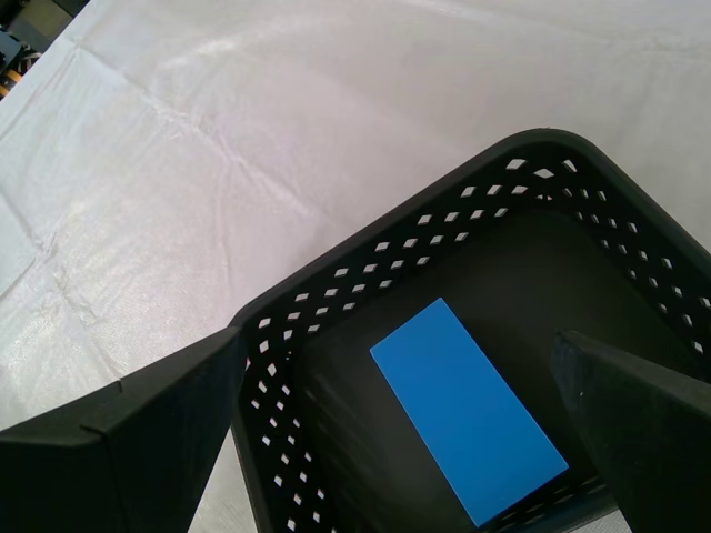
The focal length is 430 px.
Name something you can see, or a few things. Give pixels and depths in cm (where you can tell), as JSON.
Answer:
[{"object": "blue block", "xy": [467, 408], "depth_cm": 17.8}, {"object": "black basket", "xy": [478, 334]}]

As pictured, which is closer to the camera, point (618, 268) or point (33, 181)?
point (618, 268)

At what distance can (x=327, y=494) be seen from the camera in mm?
214

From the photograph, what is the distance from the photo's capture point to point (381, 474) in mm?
211

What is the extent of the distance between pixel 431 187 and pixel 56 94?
1.704 feet

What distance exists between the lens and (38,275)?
0.376 metres

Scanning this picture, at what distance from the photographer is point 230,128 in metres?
0.354

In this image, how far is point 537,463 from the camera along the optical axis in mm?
163

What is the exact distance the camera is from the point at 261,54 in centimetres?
37.8

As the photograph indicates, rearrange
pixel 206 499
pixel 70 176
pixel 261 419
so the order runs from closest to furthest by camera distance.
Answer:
pixel 261 419, pixel 206 499, pixel 70 176

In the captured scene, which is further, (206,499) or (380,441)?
(206,499)

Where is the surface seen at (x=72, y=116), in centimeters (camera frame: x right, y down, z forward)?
(-31.5, -16.6, 46.1)

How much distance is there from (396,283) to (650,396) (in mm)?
166

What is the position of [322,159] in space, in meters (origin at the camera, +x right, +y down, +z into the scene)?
(-0.028, -0.077, 0.303)

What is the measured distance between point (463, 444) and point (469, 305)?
74 mm

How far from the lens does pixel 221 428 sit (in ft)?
0.301

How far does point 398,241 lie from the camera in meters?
0.205
